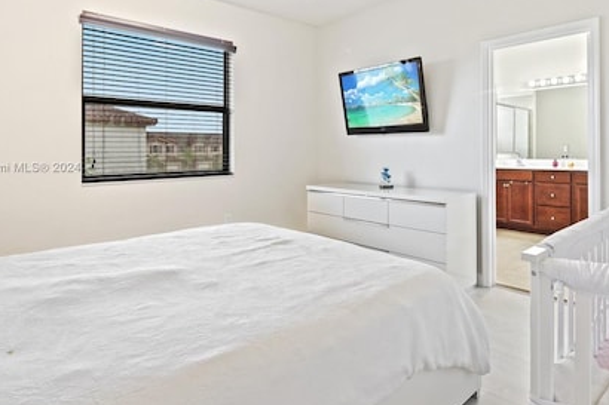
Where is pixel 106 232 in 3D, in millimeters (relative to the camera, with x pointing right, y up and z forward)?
(-1592, -221, 3667)

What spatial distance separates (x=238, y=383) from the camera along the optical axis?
1040 mm

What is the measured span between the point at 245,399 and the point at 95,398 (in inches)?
12.1

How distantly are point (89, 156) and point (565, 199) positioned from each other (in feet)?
16.8

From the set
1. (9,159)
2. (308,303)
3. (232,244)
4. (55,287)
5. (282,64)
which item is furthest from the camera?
(282,64)

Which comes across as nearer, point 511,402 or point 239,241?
point 511,402

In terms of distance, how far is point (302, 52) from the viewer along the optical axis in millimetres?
4725

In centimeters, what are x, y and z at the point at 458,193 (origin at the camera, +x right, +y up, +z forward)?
(133, 8, 331)

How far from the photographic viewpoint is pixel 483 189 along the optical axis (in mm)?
3284

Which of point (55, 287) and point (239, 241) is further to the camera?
point (239, 241)

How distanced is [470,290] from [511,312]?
0.50 m

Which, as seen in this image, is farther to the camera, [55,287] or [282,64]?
[282,64]

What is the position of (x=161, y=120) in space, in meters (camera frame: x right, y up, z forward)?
(-1.29, 0.78, 3.96)

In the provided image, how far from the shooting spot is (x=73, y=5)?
3.35 m

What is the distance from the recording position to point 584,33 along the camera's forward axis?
2.55m

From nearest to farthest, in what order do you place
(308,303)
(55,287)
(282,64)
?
1. (308,303)
2. (55,287)
3. (282,64)

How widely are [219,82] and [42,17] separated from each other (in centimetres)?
146

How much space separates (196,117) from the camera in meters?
4.15

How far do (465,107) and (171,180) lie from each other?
276 centimetres

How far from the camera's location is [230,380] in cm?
104

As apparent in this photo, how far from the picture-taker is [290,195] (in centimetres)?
475

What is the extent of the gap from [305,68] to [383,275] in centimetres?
372

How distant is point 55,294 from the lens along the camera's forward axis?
5.18 ft
